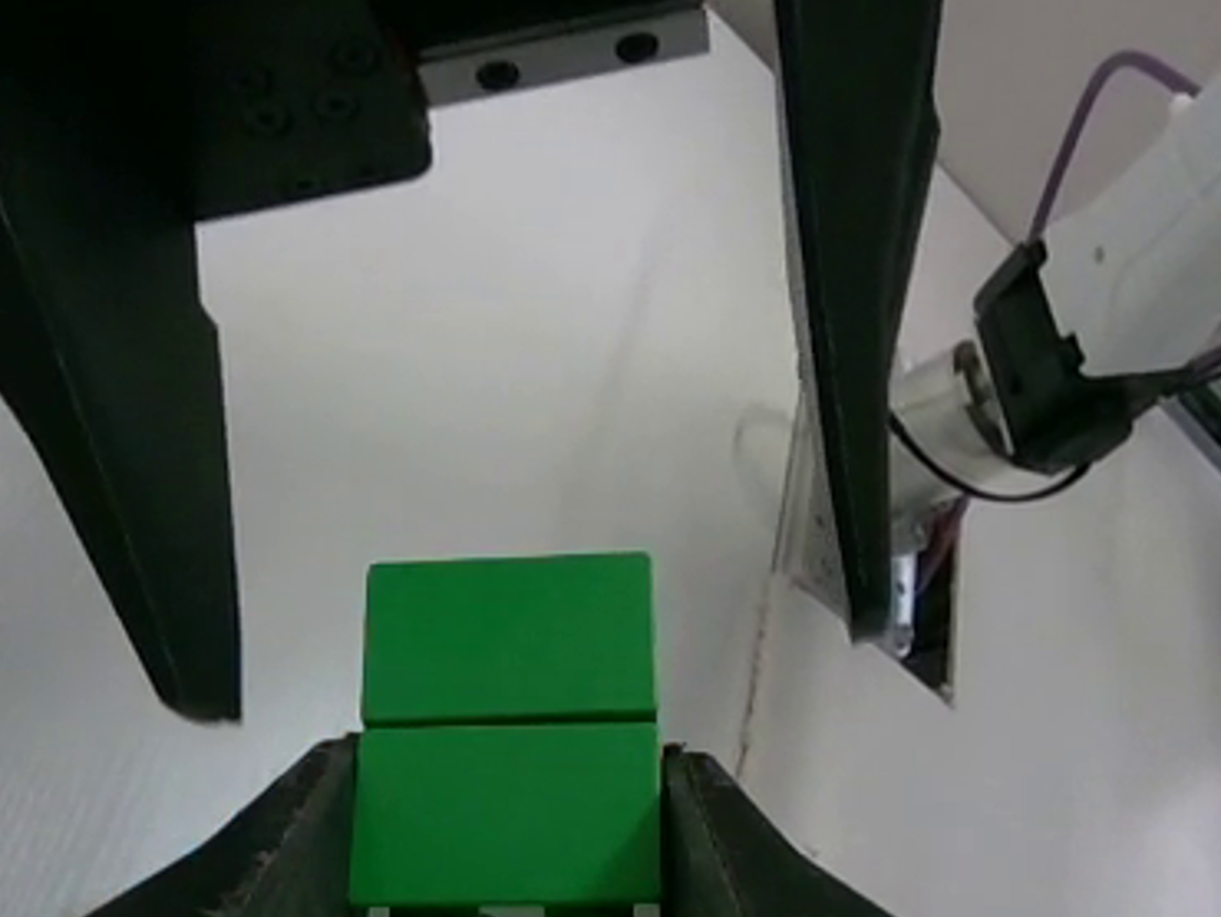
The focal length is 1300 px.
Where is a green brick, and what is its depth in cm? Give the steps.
Position in the image: (542, 634)
Endpoints: (369, 644), (653, 637)
Apparent span = √((653 - 369)² + (644 - 637)²) = 284 px
True span ≈ 3.0 cm
Depth = focal length · true span / apparent span = 1300 · 3.0 / 284 = 13.7 cm
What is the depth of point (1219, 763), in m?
0.835
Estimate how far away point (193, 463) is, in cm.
17.0
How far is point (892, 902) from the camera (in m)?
0.556
